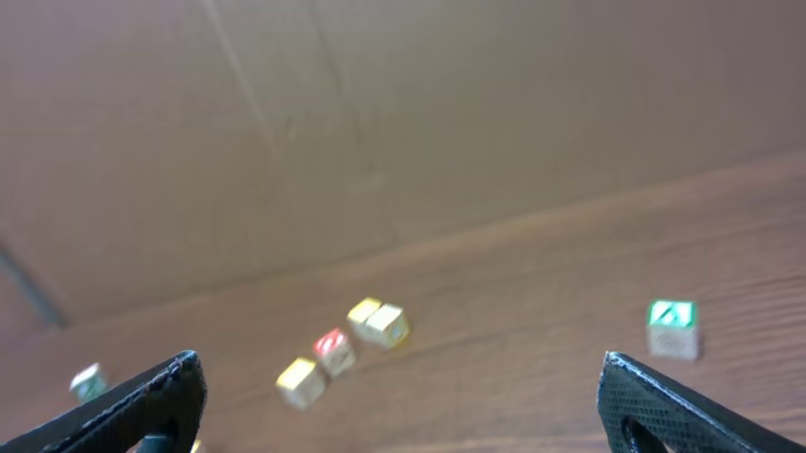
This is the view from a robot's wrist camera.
forward gripper travel left to the red-lettered block: 25.0cm
fingertip-to-red-lettered block lateral offset: Left by 6.8cm
